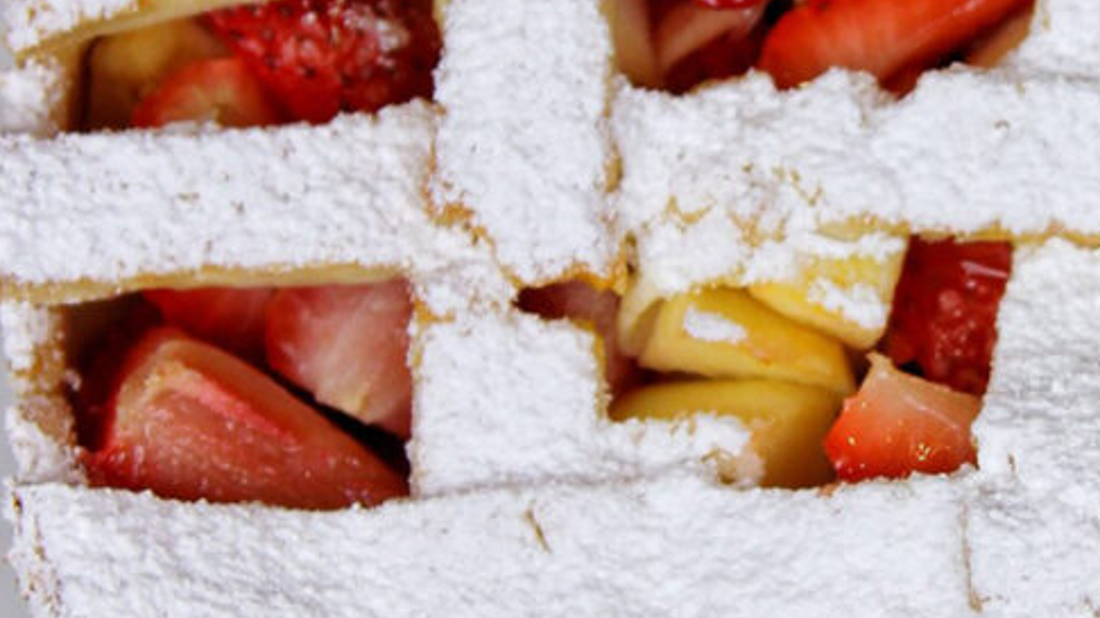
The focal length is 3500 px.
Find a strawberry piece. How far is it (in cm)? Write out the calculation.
Position in the image: (227, 433)
Edge pixels: (114, 399), (406, 490)
Size in pixels = √((406 − 114)² + (490 − 399)²) = 306 px
Physical size ≈ 3.4 cm
Distance = focal length × physical size / size in pixels = 3500 × 3.4 / 306 = 38.9 cm
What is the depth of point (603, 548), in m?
0.38
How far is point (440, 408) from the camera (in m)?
0.39
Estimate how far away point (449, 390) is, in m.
0.39
